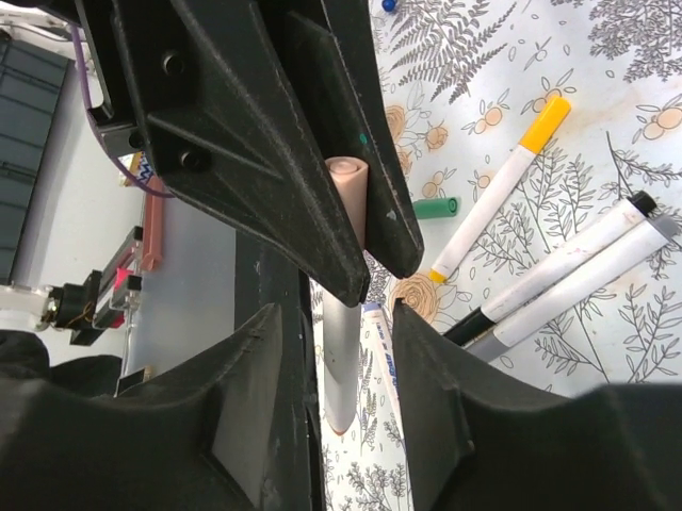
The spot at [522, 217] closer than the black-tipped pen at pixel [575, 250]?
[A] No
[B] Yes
[A]
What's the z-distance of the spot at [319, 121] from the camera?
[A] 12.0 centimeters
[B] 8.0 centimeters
[A]
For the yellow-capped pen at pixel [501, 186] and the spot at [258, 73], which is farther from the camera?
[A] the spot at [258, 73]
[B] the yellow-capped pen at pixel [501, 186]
[B]
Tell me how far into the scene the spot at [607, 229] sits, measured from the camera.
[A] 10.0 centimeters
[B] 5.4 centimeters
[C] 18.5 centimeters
[C]
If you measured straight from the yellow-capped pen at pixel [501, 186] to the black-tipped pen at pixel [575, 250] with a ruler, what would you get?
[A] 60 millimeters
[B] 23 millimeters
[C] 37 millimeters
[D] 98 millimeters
[A]
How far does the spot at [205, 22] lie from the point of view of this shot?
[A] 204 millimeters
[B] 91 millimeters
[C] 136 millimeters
[B]
